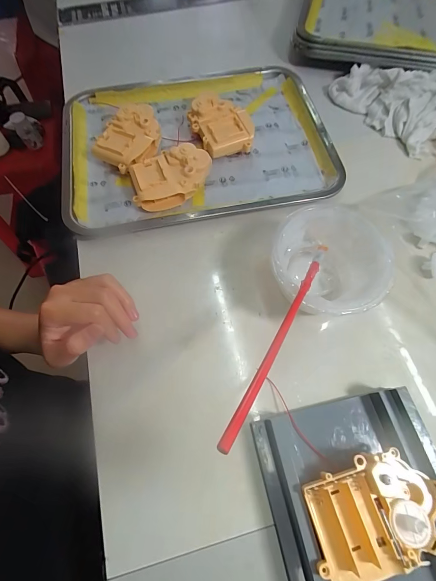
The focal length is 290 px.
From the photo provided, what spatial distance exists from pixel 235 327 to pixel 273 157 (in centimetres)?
24.4

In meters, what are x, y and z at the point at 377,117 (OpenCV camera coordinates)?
(0.232, -0.252, 0.421)

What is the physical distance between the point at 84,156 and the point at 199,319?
0.948 feet

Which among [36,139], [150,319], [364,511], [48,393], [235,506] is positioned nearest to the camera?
[364,511]

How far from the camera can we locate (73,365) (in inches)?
18.40

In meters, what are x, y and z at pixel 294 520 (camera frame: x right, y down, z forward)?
(0.058, 0.175, 0.220)

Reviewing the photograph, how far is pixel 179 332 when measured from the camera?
315 mm

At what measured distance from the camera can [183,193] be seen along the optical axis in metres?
0.345

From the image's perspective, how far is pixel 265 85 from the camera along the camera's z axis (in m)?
0.460

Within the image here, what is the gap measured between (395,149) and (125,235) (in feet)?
1.265

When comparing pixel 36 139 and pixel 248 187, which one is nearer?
pixel 248 187

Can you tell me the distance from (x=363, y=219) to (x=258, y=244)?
0.111 metres

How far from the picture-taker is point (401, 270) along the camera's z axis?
32.9 centimetres

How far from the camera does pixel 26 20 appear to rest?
96.4 cm

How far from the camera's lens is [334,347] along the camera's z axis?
1.003ft

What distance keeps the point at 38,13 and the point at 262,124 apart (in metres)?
1.018

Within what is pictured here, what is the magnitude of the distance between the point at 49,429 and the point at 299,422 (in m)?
0.370

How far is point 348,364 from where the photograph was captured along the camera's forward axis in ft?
0.974

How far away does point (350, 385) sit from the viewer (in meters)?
0.287

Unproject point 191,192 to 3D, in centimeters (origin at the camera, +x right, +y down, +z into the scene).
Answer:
(-3.2, -11.8, 35.0)

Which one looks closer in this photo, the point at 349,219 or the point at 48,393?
the point at 349,219

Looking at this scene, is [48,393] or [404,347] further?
[48,393]

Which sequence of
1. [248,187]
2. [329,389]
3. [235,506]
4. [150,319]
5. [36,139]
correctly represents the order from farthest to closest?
1. [36,139]
2. [248,187]
3. [150,319]
4. [329,389]
5. [235,506]
